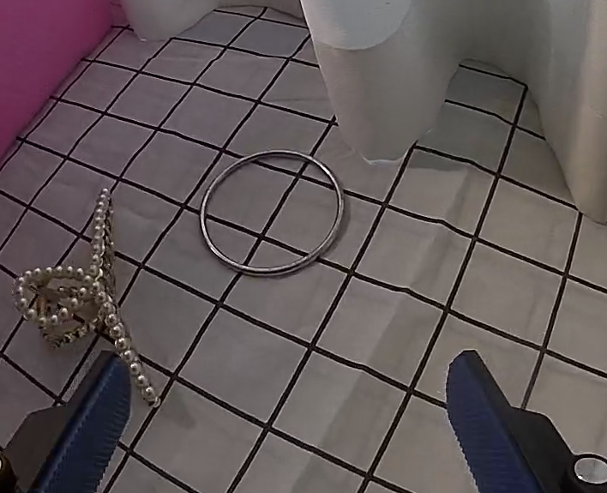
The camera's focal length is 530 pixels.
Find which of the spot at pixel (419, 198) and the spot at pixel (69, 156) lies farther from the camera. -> spot at pixel (69, 156)
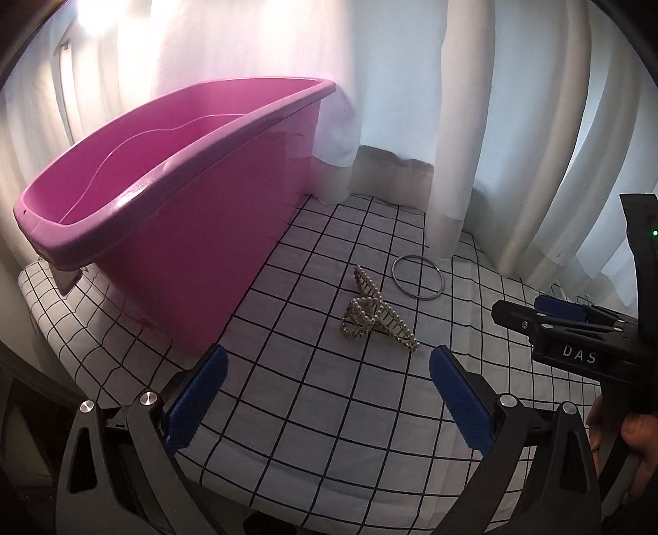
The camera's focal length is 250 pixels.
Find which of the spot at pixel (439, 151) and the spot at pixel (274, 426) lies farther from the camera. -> spot at pixel (439, 151)
